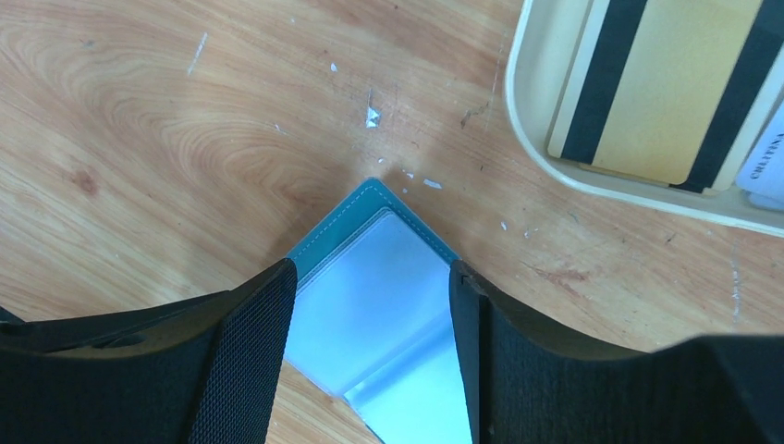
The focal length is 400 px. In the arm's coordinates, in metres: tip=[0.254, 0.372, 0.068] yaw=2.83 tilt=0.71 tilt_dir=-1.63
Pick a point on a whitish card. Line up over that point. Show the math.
Whitish card: pixel (763, 166)
Going straight down, the gripper lands at: (385, 256)
Error right in the picture ≈ 0.143 m
Error up in the picture ≈ 0.039 m
Picture right, in the arm's axes = (cos(yaw), sin(yaw)) = (cos(2.83), sin(2.83)) = (-0.952, 0.307)
Picture up, in the arm's axes = (-sin(yaw), cos(yaw)) = (-0.307, -0.952)
Move = error right × picture right + error up × picture up = 0.143 × (-0.952, 0.307) + 0.039 × (-0.307, -0.952) = (-0.148, 0.007) m
Goal = tip + move = (0.254, 0.372) + (-0.148, 0.007) = (0.106, 0.379) m
Length of the move = √((-0.148)² + 0.007²) = 0.148 m
Already lined up (within 0.02 m)? 0.148 ≥ 0.02, so no
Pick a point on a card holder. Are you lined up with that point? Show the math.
Card holder: pixel (370, 278)
Going straight down, the gripper lands at: (385, 256)
Error right in the picture ≈ -0.007 m
Error up in the picture ≈ -0.011 m
Picture right, in the arm's axes = (cos(yaw), sin(yaw)) = (cos(2.83), sin(2.83)) = (-0.952, 0.307)
Picture up, in the arm's axes = (-sin(yaw), cos(yaw)) = (-0.307, -0.952)
Move = error right × picture right + error up × picture up = -0.007 × (-0.952, 0.307) + (-0.011) × (-0.307, -0.952) = (0.010, 0.008) m
Goal = tip + move = (0.254, 0.372) + (0.010, 0.008) = (0.264, 0.380) m
Length of the move = √(0.010² + 0.008²) = 0.013 m
Lined up (within 0.02 m)? 0.013 < 0.02, so yes
